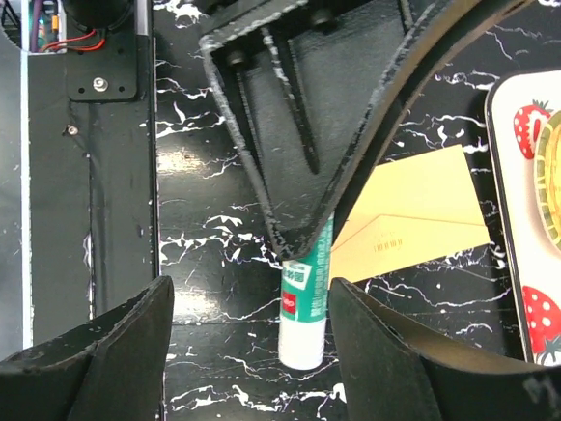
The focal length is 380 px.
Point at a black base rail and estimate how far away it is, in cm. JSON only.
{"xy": [88, 192], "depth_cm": 37.8}
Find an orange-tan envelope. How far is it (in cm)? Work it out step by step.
Pixel: (415, 217)
Edge pixels: (383, 165), (412, 266)
Apparent size = √((412 - 383)² + (266 - 165)²) = 105 px
True size ≈ 11.0 cm
Distance = focal length × true size / apparent size = 380 × 11.0 / 105 = 39.8 cm
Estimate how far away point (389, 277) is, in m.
0.39
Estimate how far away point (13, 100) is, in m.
0.38
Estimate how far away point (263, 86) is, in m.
0.13
